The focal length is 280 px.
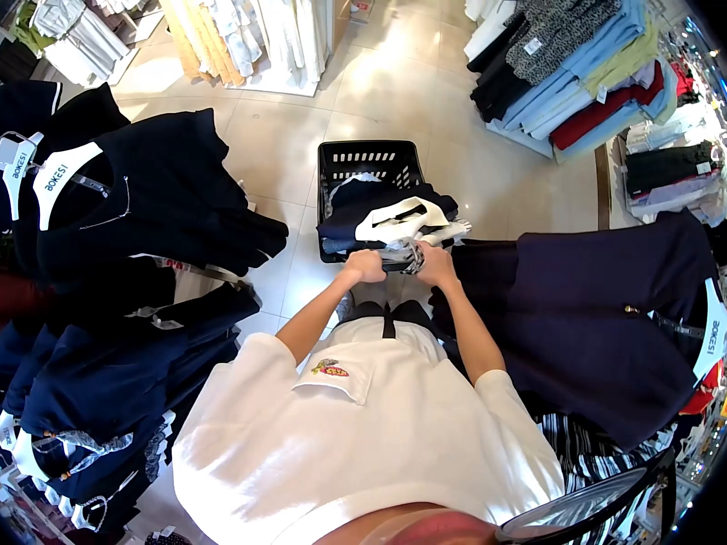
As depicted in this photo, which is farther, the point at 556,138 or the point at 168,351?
the point at 556,138

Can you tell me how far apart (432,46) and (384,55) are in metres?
0.376

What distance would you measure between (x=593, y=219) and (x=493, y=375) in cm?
217.4

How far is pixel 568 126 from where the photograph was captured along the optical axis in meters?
1.213

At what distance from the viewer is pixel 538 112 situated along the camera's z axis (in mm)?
1170

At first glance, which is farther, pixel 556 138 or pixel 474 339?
pixel 556 138

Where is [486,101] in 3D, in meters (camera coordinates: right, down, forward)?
(0.721, -0.944, 1.250)

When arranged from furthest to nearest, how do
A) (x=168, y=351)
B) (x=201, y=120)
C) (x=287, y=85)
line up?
(x=287, y=85), (x=168, y=351), (x=201, y=120)

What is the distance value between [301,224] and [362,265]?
91.6 cm

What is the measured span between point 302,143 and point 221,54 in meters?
0.720

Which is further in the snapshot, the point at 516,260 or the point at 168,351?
the point at 516,260

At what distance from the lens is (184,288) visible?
1327 millimetres

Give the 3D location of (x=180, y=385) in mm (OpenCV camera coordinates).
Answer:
(-564, 367, 685)

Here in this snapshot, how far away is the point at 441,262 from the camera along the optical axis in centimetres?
60.8

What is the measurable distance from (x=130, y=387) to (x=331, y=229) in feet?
2.158

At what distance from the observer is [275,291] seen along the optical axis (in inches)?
54.96

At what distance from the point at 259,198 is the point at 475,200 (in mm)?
1258

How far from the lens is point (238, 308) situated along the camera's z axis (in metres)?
1.161

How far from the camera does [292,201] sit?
1.400 m

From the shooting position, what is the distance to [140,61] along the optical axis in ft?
4.025

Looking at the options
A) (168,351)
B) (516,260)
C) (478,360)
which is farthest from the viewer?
(516,260)

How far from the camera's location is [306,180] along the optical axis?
1407 mm

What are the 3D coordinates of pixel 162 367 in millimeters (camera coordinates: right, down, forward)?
(-475, 238, 514)
